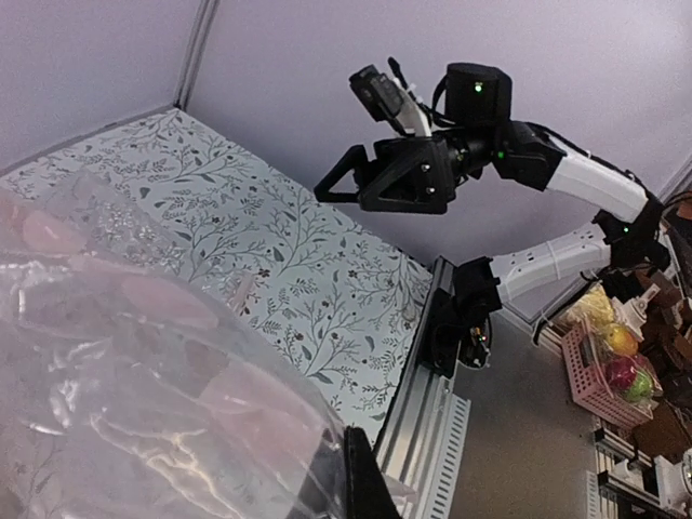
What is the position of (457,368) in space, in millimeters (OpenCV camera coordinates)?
(195, 192, 583)

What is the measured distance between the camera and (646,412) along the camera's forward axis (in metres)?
0.61

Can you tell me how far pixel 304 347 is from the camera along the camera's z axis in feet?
1.60

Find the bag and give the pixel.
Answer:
(130, 400)

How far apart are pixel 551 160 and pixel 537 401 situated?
18.98 inches

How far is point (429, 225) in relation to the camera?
2.542ft

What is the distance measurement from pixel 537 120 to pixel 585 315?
0.48 m

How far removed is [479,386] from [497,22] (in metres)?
0.64

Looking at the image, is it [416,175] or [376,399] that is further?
[376,399]

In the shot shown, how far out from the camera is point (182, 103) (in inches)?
32.09

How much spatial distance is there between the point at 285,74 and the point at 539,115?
510mm

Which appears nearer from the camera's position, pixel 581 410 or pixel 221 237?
pixel 221 237

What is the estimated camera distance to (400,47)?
1.983 feet

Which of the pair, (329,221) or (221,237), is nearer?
(221,237)

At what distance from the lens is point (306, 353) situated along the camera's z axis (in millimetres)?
483

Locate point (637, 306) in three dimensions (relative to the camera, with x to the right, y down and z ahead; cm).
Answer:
(106.9, 18.8, 103.4)

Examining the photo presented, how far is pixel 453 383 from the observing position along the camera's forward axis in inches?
21.89

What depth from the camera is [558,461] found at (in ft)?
1.71
